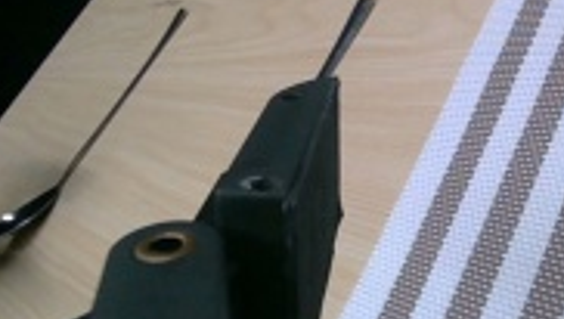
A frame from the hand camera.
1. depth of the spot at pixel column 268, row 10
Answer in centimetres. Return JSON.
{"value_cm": 37.3}
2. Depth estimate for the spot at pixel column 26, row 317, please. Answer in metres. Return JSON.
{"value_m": 0.376}
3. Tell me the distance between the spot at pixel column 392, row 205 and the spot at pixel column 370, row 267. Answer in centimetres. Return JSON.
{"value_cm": 2.2}
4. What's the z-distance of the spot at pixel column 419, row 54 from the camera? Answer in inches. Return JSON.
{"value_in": 10.0}
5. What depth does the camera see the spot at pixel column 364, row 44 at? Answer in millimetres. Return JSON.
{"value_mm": 287}
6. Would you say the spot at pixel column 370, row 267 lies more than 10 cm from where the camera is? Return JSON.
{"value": true}
